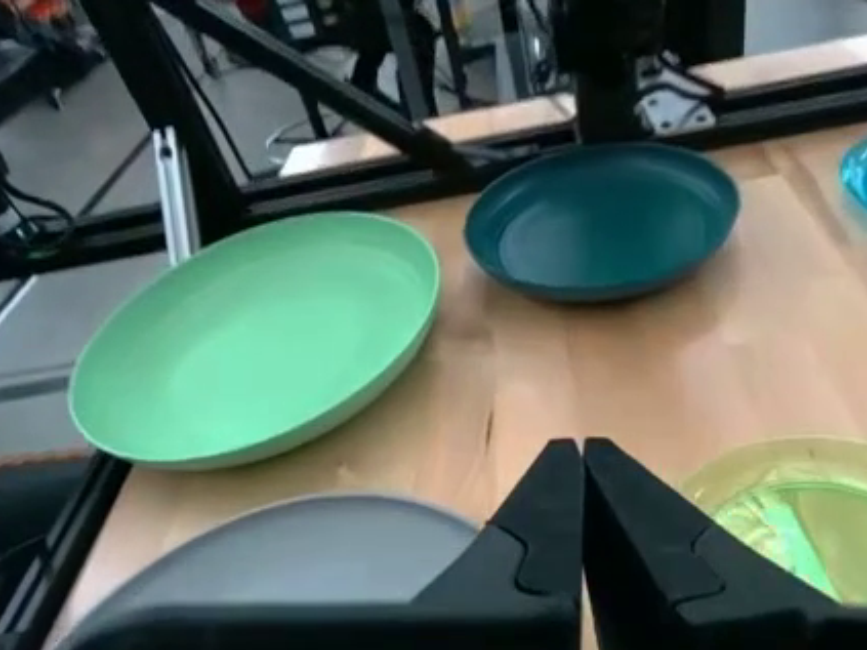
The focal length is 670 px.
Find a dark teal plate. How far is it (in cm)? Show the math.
Position in the image: (599, 224)
Endpoints: (466, 222), (732, 222)
Span in pixels = 732 - 466 = 266 px
Physical span: about 19.1 cm
Depth = focal length * physical span / span in pixels = 670 * 19.1 / 266 = 48.1 cm
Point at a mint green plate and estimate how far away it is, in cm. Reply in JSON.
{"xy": [261, 341], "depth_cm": 48.3}
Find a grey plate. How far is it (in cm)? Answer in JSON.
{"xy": [335, 546], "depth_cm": 32.5}
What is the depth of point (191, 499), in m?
0.388
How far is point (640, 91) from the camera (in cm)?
56.8
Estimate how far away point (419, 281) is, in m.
0.472
